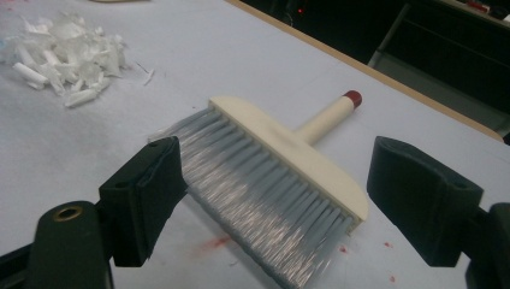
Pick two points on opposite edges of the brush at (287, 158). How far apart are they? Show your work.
Actual size ≈ 15.2 cm
Endpoints: (226, 96), (355, 226)
Apparent size = √((355 - 226)² + (226 - 96)²) = 183 px
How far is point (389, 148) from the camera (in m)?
0.087
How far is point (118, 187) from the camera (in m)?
0.066
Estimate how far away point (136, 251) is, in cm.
6.7
